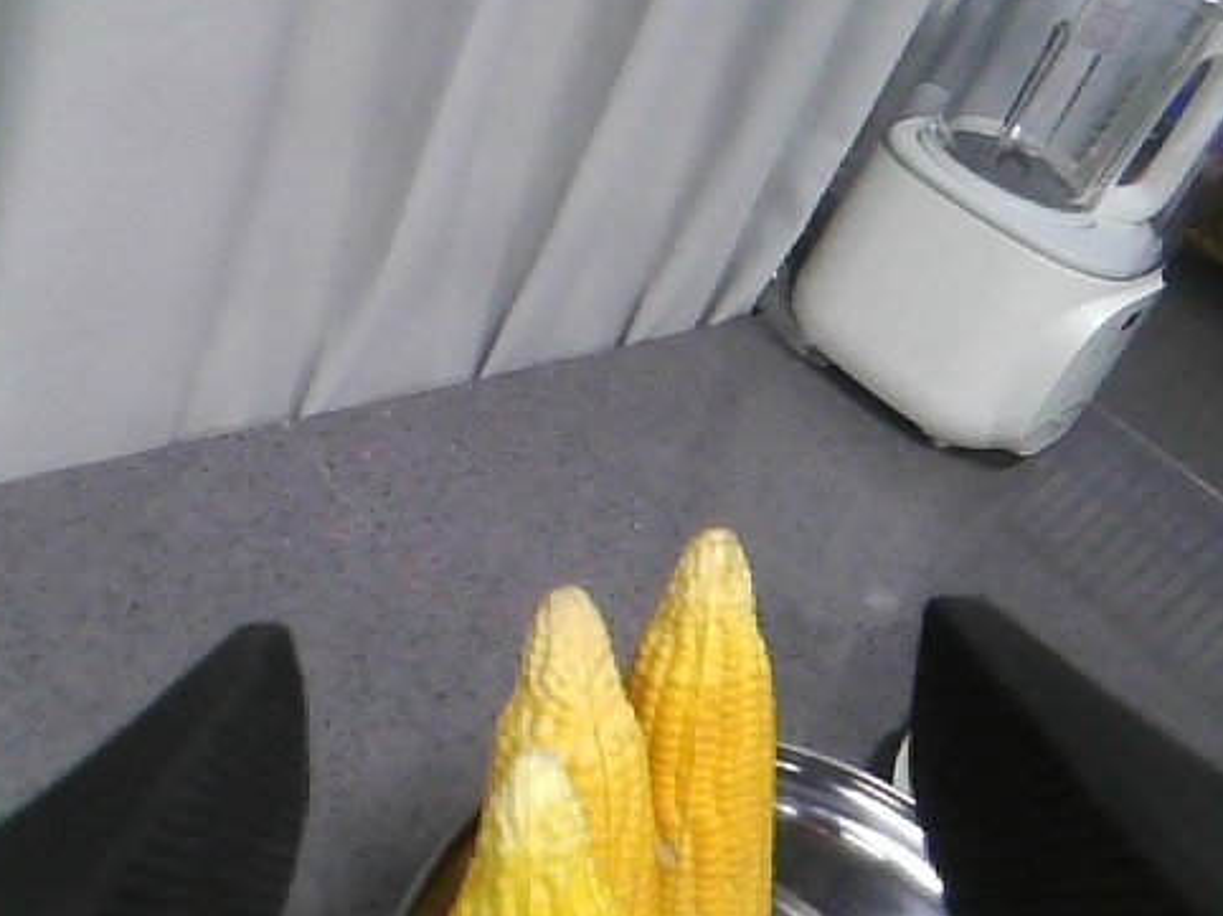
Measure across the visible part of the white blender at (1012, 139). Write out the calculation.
Actual size ≈ 20.9 cm
Edges: (922, 85), (1170, 233)
Apparent size = √((1170 − 922)² + (233 − 85)²) = 289 px
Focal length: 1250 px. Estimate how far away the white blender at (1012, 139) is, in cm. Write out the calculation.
Depth = focal length × actual size ÷ apparent size = 1250 × 20.9 ÷ 289 = 90.4 cm
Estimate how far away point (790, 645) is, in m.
0.664
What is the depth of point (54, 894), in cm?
7.2
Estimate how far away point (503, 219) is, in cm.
70.3
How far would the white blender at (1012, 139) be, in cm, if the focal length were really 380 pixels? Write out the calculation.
Depth = focal length × actual size ÷ apparent size = 380 × 20.9 ÷ 289 = 27.5 cm
